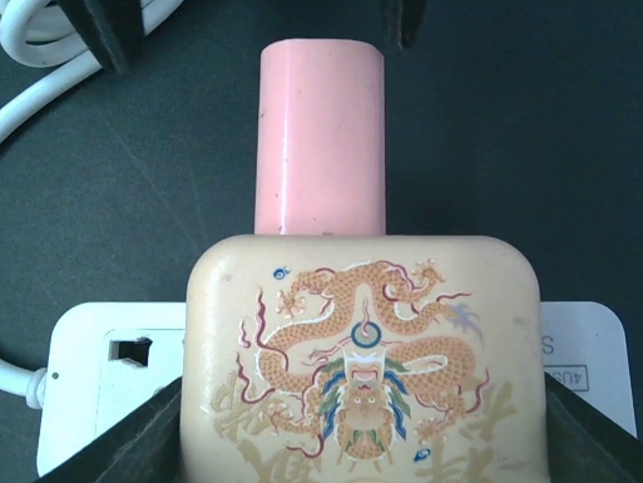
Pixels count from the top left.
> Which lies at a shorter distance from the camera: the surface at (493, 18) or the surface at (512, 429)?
The surface at (512, 429), I think.
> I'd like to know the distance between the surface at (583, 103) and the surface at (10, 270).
Estimated: 0.214m.
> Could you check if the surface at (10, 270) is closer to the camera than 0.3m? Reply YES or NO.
YES
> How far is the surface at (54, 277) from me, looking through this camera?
The camera is 0.167m from the surface at (54, 277).
